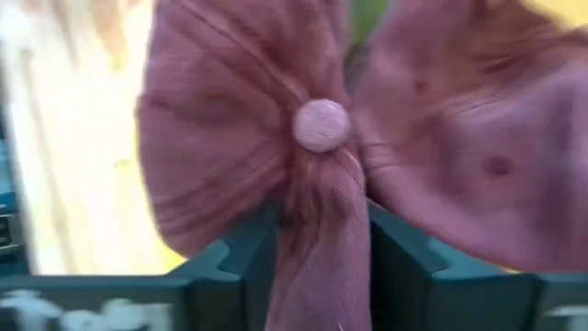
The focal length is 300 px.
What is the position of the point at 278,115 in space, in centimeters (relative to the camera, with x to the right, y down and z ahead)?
(-0.4, -1.6, 9.5)

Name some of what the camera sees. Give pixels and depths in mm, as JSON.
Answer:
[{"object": "crown button", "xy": [320, 124], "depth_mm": 86}]

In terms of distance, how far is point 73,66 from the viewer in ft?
1.170

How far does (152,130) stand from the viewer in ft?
0.308

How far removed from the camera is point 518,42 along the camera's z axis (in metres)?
0.136

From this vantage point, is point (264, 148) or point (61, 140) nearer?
point (264, 148)

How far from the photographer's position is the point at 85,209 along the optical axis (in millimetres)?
342

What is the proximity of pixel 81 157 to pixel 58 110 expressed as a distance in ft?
0.256

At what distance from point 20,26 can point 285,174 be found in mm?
532

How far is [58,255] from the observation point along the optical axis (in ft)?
1.203

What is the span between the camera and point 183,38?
93 millimetres

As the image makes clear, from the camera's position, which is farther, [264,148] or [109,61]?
[109,61]

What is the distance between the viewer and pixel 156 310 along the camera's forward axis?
34 millimetres

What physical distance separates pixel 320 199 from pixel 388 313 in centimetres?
3.6

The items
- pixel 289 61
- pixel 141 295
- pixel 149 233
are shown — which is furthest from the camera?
pixel 149 233

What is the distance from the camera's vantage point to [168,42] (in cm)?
9.3

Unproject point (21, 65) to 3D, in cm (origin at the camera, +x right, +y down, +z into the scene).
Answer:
(-37.5, -14.0, 41.2)
